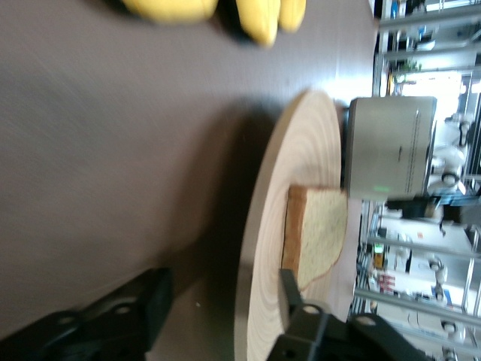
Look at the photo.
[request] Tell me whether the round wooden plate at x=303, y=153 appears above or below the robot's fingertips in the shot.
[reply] above
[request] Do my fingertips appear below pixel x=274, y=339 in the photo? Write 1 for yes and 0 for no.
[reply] 0
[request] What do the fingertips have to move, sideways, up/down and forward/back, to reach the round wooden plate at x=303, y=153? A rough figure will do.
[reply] 72 millimeters to the right, 81 millimeters up, 144 millimeters forward
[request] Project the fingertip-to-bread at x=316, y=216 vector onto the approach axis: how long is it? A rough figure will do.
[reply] ~159 millimeters
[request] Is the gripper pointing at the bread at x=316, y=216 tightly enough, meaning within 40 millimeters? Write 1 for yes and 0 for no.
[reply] 0
